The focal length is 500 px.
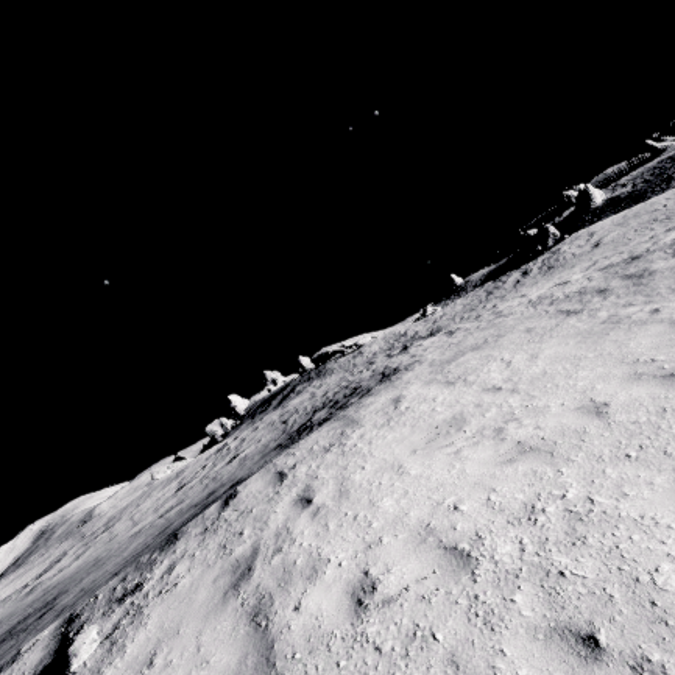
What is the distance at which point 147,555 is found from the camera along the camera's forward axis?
26.4 ft

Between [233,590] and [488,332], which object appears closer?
[233,590]

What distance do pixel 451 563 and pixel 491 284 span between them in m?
33.7

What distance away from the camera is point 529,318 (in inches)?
579

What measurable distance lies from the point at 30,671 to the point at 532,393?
8.63 m

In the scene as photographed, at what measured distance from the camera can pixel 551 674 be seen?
142 inches

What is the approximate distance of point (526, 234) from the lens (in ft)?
240

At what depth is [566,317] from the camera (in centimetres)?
1259

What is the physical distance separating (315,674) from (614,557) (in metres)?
2.75

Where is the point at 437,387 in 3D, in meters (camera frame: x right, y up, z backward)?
(2.00, -1.09, -10.68)

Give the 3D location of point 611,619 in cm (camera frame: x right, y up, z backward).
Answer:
(197, -208, -384)

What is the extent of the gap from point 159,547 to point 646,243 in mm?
19839

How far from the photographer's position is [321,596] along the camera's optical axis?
5298 millimetres

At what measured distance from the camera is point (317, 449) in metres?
9.31

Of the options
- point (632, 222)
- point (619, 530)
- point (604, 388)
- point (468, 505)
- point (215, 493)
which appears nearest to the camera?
point (619, 530)

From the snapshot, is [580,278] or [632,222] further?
[632,222]

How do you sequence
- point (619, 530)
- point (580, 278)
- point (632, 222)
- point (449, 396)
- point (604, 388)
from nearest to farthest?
point (619, 530) < point (604, 388) < point (449, 396) < point (580, 278) < point (632, 222)

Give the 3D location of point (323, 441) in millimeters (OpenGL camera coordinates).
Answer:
(-322, -2063, -9631)

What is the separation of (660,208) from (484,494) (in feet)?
89.2

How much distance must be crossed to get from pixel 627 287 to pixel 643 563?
34.5 feet

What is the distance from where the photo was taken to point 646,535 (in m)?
4.51

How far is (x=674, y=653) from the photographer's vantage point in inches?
136

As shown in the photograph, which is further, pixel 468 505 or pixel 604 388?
pixel 604 388
